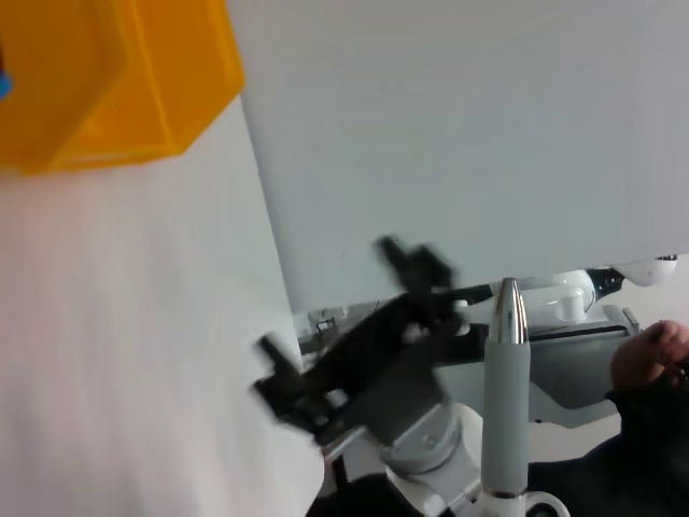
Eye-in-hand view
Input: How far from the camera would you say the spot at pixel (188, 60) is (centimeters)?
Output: about 43.4 cm
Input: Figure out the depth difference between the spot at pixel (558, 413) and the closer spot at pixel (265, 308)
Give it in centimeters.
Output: about 124.2 cm
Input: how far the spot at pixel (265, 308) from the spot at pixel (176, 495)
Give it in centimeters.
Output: about 25.0 cm
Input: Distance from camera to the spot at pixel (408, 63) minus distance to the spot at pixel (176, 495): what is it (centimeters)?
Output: about 21.7 cm
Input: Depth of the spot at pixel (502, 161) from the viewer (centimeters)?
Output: about 69.7 cm
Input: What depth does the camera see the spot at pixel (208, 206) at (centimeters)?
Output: about 61.7 cm
